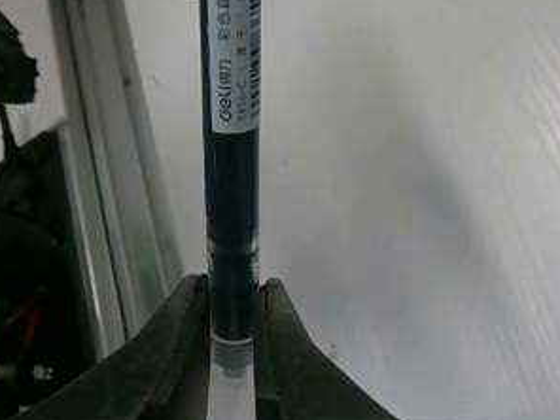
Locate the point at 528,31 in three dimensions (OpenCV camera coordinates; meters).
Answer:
(0.130, -0.093, 0.388)

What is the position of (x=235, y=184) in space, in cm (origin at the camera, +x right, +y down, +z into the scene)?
(-0.7, -0.4, 12.3)

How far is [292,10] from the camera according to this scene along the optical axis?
47.8 cm

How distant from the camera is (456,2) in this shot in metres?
0.415

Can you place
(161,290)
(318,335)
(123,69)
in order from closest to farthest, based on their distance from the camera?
(318,335) < (161,290) < (123,69)

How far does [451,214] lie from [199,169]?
176 millimetres

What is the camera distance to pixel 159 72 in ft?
1.740

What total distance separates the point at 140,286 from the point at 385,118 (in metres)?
0.195

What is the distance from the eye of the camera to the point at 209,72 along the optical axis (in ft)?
0.375

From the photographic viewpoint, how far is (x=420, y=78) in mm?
415

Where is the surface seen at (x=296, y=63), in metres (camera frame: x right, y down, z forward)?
(0.010, -0.092, 0.466)

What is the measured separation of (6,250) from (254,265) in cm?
38.9

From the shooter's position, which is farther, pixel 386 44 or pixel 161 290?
pixel 161 290

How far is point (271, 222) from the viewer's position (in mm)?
446

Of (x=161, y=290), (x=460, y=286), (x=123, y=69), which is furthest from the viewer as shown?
(x=123, y=69)

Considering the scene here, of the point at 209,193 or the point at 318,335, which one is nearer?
the point at 209,193

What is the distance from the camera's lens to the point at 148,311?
0.480m

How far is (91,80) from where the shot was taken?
0.572 metres

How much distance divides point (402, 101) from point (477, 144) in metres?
0.053

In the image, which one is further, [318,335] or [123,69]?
[123,69]

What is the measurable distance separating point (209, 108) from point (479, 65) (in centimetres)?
31.1

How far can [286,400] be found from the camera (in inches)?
3.38

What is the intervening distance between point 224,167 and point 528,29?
31.3 cm
